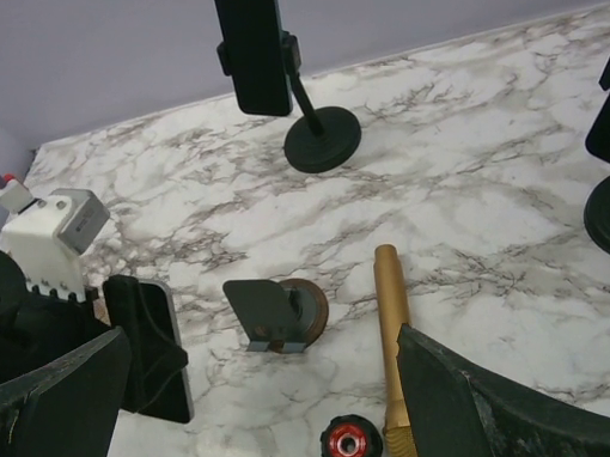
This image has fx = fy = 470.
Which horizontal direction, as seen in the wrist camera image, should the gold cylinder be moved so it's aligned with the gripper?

left

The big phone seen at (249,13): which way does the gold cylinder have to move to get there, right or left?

left

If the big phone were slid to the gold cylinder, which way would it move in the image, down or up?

down

